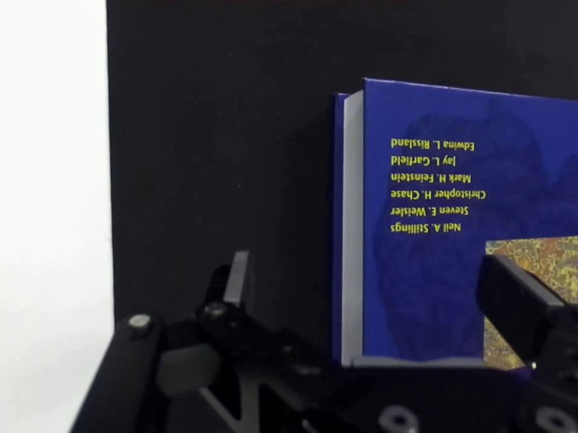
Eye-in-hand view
Find how much deeper the spot at pixel <400, 286> is than the spot at pixel <246, 335> in this image. Report lengths in centimetres. Tell me briefly.

It's 10.5 cm deeper.

the depth at the spot at pixel <177, 288>, in centimetres? Tell me briefly.

The depth is 20.5 cm.

Give the depth of the book seen at <427, 282> relative to the camera. Report lengths in centimetres. Tell me briefly.

It's roughly 21.1 cm from the lens.

Let me know the depth of the spot at pixel <195, 300>. Report lengths in centimetres. Tell me briefly.

Looks like 20.8 cm.

what depth is the spot at pixel <278, 227> at
Report lengths in centimetres. Tell me briefly.

Close to 22.2 cm.

